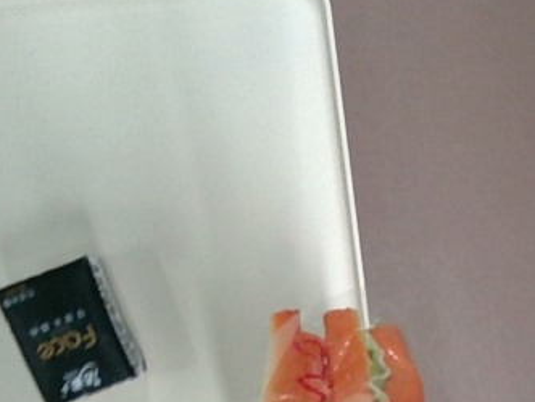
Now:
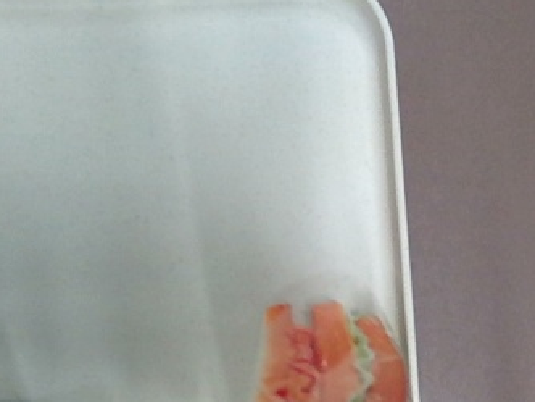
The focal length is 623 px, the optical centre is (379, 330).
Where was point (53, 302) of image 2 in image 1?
[117, 191]
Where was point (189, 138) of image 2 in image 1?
[199, 78]
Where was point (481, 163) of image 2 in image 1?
[397, 86]
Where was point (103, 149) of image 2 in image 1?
[144, 88]
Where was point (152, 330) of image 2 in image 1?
[181, 207]
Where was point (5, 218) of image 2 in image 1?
[83, 137]
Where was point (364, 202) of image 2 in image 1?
[318, 116]
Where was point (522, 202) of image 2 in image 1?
[428, 111]
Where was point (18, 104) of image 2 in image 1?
[87, 61]
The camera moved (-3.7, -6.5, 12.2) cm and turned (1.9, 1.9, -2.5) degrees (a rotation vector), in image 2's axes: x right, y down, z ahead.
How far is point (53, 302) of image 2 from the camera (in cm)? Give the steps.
In image 1: (117, 191)
Lens distortion: small
Corrected for the turn = (117, 191) rotated by (-1.9, -1.9, 2.5) degrees = (100, 199)
Shift in y = 199 − 302 = -103 px
Pixels from centre = 199 − 330 = -131 px
Depth = (focal length × move down − pixels from centre × move ahead) / shift = (623 × (-6.5) − (-131) × 12.2) / (-103) = (-4049.5 − (-1598.2)) / (-103) = -2451.3 / (-103) = 23.8 cm
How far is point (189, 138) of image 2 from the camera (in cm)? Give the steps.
In image 1: (199, 78)
Lens distortion: small
Corrected for the turn = (199, 78) rotated by (-1.9, -1.9, 2.5) degrees = (190, 91)
Shift in y = 91 − 138 = -47 px
Pixels from centre = 91 − 330 = -239 px
Depth = (focal length × move down − pixels from centre × move ahead) / shift = (623 × (-6.5) − (-239) × 12.2) / (-47) = (-4049.5 − (-2915.8)) / (-47) = -1133.7 / (-47) = 24.1 cm
